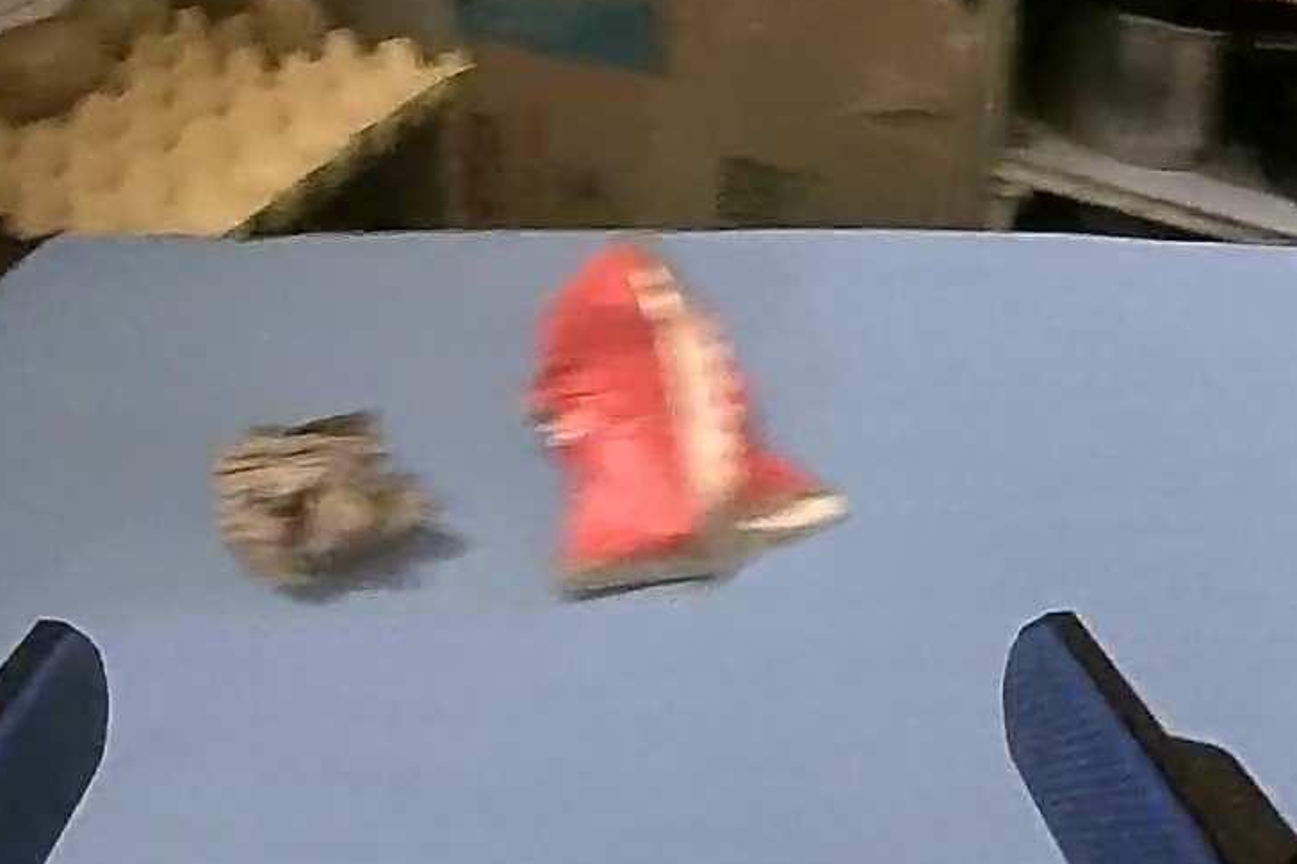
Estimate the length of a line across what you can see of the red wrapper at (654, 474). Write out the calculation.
True span ≈ 8.3 cm
Edge pixels: (544, 314), (721, 570)
Span in the image = √((721 - 544)² + (570 - 314)²) = 311 px
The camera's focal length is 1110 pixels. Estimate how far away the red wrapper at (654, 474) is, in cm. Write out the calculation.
Distance from the camera = focal length × true span / span in the image = 1110 × 8.3 / 311 = 29.6 cm
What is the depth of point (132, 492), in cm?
31.7
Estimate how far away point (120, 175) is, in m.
0.600
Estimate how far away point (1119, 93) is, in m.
0.746
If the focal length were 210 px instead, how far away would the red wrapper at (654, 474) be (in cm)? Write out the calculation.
Distance from the camera = focal length × true span / span in the image = 210 × 8.3 / 311 = 5.6 cm
